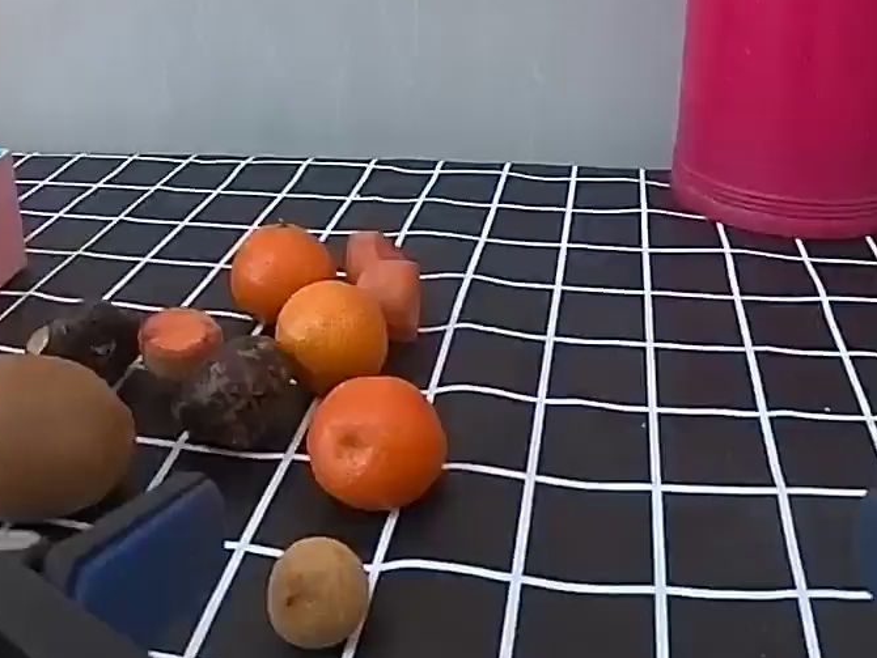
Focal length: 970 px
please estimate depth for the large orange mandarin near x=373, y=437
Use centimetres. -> 26.8 centimetres
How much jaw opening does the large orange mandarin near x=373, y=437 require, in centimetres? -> 4.1 centimetres
